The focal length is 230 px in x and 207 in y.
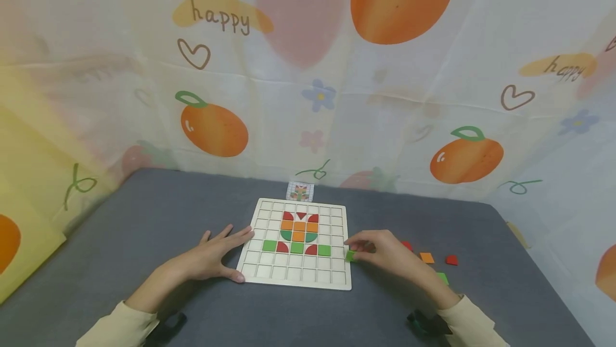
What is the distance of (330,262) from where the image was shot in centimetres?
47.9

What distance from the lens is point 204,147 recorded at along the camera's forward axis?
1.909 feet

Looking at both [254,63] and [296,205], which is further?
[296,205]

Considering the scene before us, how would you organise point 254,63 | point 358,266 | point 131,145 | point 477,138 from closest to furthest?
1. point 254,63
2. point 358,266
3. point 477,138
4. point 131,145

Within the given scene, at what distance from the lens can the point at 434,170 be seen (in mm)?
609

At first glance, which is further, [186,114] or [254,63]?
[186,114]

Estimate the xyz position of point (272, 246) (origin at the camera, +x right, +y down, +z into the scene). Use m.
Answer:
(-0.089, 0.171, 0.493)

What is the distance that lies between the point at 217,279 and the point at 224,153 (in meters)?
0.323

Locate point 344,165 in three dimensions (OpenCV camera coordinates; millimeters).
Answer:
(82, -23, 615)

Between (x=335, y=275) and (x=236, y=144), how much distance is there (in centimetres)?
39.6

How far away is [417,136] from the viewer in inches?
21.22

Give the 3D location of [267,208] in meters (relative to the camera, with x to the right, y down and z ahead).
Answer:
(-0.115, 0.096, 0.571)

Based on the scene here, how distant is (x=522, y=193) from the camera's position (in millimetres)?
680

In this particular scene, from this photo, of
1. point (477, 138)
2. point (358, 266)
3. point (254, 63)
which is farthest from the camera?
point (477, 138)

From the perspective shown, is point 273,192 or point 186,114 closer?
point 186,114

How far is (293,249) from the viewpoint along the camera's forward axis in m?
0.491

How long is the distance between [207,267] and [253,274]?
0.091 metres

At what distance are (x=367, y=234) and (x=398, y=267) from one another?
79mm

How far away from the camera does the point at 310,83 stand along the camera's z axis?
448 millimetres

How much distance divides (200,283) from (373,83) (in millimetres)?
523

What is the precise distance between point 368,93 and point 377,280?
41.3 centimetres

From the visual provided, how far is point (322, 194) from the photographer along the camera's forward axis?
2.077ft

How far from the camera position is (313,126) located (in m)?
0.516
